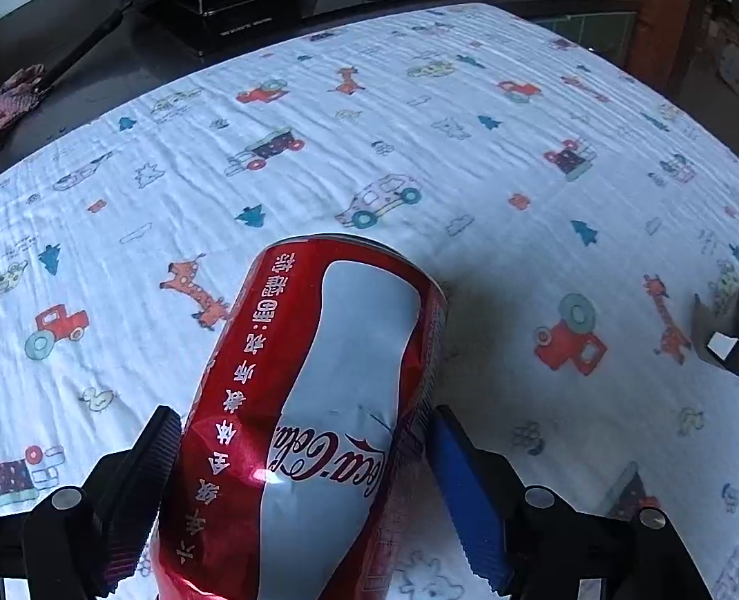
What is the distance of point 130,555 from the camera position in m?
0.07

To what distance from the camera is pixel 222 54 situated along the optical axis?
0.39m

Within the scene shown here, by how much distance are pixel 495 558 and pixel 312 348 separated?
6.2 centimetres

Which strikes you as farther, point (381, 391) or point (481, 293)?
point (481, 293)

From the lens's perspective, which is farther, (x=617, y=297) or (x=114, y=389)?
(x=617, y=297)

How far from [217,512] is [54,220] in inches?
10.50

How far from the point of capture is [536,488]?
0.08 meters

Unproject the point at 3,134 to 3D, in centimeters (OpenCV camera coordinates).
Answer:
(-44.0, -21.1, 34.9)

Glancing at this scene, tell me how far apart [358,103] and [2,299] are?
0.942 ft

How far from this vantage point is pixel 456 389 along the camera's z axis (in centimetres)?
17.3

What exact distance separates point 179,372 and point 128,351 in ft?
0.11

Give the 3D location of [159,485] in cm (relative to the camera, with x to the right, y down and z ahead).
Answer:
(-4.9, 4.5, 8.6)

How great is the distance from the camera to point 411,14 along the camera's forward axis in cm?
42.9

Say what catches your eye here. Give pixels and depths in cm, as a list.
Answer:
- patterned cloth [439, 132]: 27.3 cm

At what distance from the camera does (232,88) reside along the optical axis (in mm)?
319

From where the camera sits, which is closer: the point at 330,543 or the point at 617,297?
the point at 330,543

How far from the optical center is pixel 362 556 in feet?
0.27

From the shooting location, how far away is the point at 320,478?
83 millimetres
